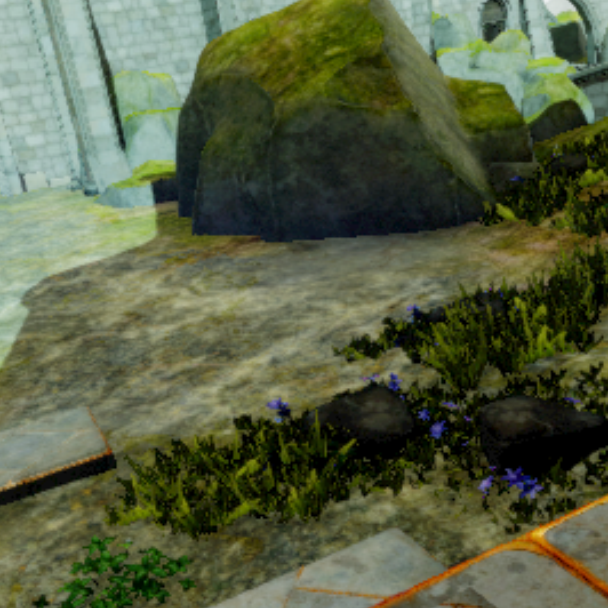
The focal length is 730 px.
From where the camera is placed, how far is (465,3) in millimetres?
30794

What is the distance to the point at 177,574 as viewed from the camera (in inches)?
136

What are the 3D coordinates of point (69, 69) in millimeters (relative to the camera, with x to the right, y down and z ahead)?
(-5369, -5326, 16956)

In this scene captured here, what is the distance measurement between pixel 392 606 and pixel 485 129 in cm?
997

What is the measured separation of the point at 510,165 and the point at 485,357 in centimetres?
673

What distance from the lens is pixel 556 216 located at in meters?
8.85

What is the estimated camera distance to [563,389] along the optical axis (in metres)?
4.32

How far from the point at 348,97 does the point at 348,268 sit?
313cm

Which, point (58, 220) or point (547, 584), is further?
point (58, 220)

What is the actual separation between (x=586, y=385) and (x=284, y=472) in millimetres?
1884

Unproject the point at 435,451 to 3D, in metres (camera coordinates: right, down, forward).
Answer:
(0.74, 0.83, 4.08)

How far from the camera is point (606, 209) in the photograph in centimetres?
781

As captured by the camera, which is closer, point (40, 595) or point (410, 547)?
point (410, 547)

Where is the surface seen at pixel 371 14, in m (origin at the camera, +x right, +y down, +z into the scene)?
(1.07, -4.59, 11.89)

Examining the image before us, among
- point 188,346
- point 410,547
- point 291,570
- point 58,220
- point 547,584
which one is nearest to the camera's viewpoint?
point 547,584

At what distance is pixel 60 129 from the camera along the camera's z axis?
2091cm

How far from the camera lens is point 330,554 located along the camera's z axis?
11.3ft

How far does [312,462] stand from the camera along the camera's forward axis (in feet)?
13.7

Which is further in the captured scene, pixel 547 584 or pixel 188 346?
pixel 188 346

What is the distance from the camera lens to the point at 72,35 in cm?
1667

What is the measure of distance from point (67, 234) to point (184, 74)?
38.1 feet

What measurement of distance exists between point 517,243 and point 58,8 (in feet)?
42.0

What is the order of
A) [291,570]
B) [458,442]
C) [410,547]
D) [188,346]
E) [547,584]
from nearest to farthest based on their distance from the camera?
[547,584] → [410,547] → [291,570] → [458,442] → [188,346]
